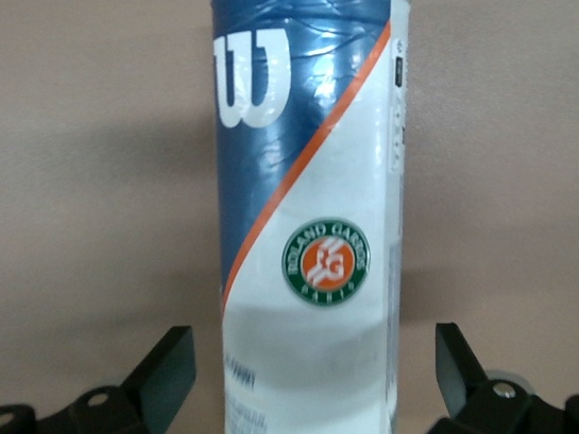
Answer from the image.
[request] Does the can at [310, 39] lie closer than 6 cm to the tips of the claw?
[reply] nope
